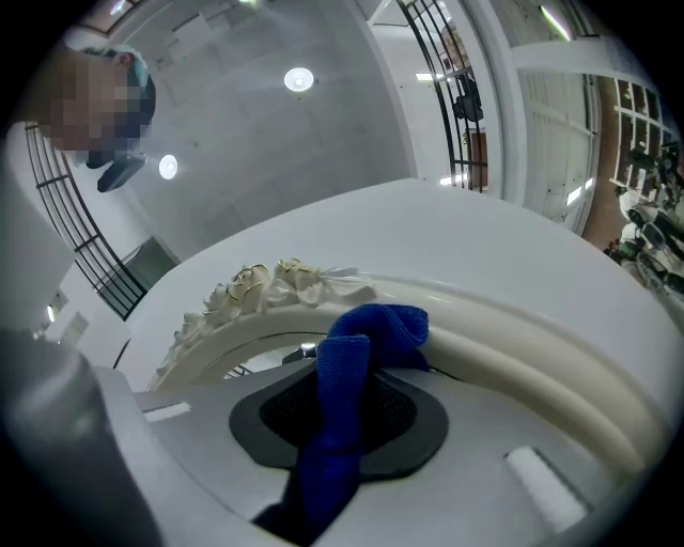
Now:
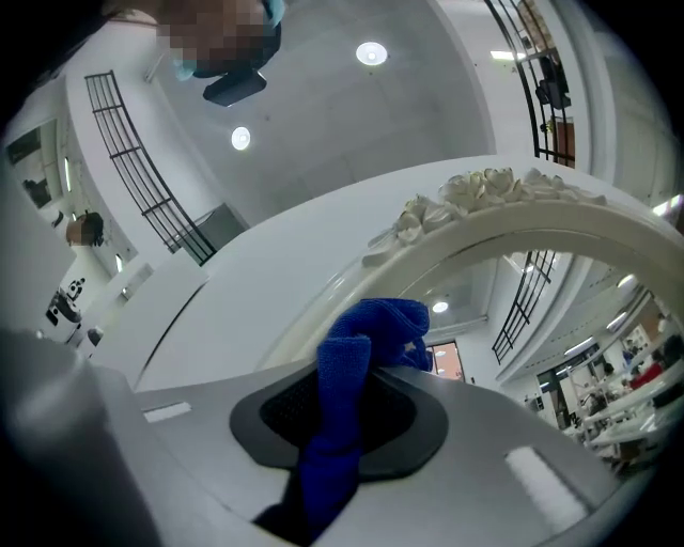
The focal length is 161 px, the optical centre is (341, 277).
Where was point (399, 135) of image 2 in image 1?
[324, 160]
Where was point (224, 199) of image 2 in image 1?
[153, 232]
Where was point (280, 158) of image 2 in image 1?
[208, 187]
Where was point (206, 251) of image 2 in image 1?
[136, 292]
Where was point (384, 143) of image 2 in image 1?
[310, 169]
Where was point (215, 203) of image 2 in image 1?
[143, 237]
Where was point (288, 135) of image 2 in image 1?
[215, 162]
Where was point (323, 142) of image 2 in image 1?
[250, 169]
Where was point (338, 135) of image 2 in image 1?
[265, 162]
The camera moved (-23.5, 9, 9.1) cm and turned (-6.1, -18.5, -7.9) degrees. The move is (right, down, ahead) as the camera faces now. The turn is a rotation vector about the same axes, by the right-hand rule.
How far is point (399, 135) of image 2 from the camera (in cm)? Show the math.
In image 1: (324, 160)
Lens distortion: too large to triangulate
Depth ≈ 244.6 cm
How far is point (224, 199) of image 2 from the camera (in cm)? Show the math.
In image 1: (153, 232)
Lens distortion: too large to triangulate
Depth ≈ 352.9 cm
